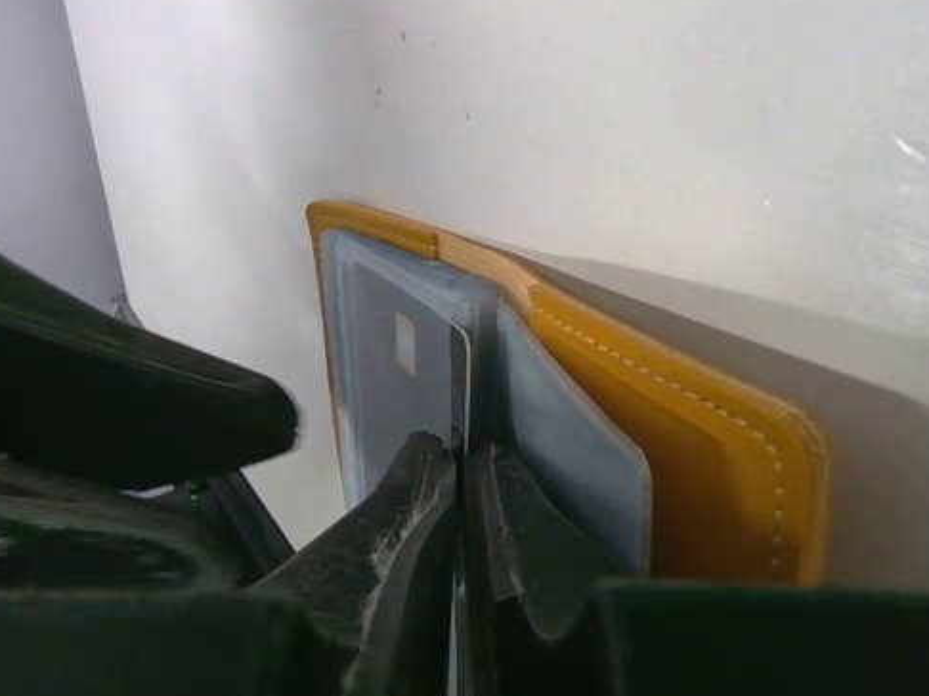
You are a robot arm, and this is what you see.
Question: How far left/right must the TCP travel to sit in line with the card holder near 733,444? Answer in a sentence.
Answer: Lining my fingers up with the card holder near 733,444 takes a sideways move of 0.033 metres to the right.

